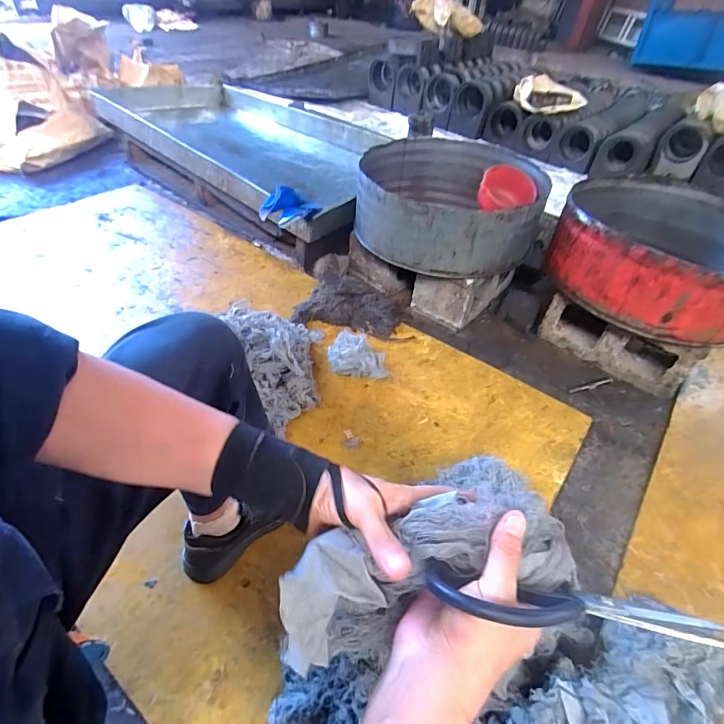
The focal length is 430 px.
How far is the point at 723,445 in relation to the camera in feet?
3.419

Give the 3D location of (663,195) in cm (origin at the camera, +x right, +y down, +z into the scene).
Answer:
(88.7, -48.8, 125.7)

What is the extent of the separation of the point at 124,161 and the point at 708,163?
2893 mm

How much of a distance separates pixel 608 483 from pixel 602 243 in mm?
556

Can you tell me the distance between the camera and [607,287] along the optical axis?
1.032m

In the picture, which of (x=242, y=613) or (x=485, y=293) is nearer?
(x=242, y=613)

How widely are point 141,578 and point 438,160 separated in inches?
56.16

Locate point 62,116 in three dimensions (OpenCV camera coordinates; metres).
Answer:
(-1.465, -1.200, 2.092)

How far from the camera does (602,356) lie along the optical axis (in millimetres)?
1182

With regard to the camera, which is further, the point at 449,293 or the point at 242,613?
the point at 449,293

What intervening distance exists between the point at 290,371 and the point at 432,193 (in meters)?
0.901

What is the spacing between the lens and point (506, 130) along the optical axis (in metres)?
2.406

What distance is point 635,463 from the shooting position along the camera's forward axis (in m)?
0.983

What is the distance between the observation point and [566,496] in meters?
0.921

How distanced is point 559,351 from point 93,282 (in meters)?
1.436

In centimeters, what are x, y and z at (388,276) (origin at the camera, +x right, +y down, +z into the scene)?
(8.4, -26.8, 134.2)

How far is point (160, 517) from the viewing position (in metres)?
0.810

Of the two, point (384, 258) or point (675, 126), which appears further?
point (675, 126)

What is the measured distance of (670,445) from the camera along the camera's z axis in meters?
1.030

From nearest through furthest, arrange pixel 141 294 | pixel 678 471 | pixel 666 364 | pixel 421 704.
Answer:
pixel 421 704 → pixel 678 471 → pixel 666 364 → pixel 141 294

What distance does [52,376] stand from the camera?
0.288 meters

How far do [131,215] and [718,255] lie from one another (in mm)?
1996

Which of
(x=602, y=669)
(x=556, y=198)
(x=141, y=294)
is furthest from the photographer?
(x=556, y=198)
